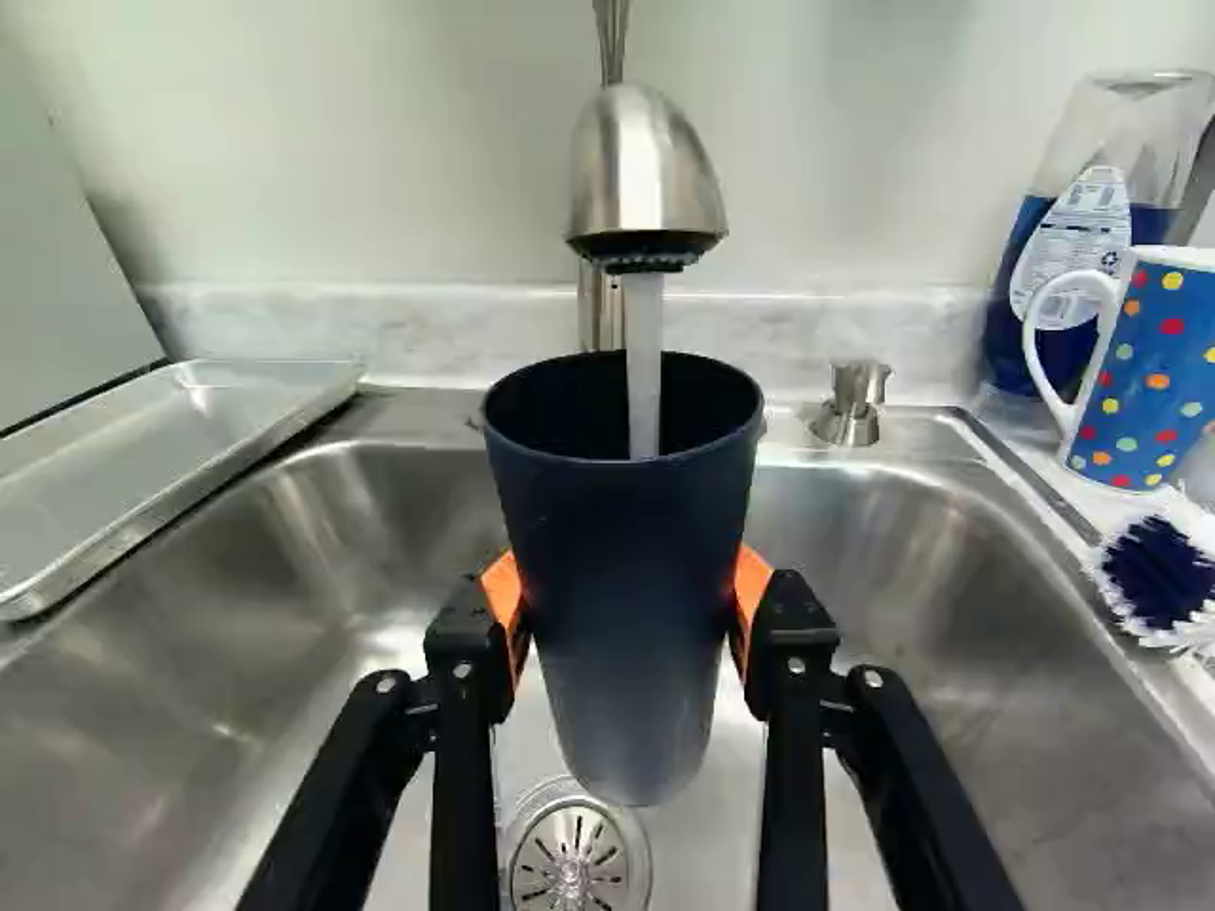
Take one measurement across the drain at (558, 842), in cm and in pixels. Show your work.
Real span ≈ 10.2 cm
Edge pixels: (509, 842), (648, 842)
Apparent span = 648 − 509 = 139 px
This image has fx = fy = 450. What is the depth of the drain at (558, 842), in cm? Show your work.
Distance = focal length × real span / apparent span = 450 × 10.2 / 139 = 33.0 cm
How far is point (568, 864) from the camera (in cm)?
32.3
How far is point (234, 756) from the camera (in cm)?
32.4
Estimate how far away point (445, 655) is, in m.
0.12
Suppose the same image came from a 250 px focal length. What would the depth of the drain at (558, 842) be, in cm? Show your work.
Distance = focal length × real span / apparent span = 250 × 10.2 / 139 = 18.3 cm
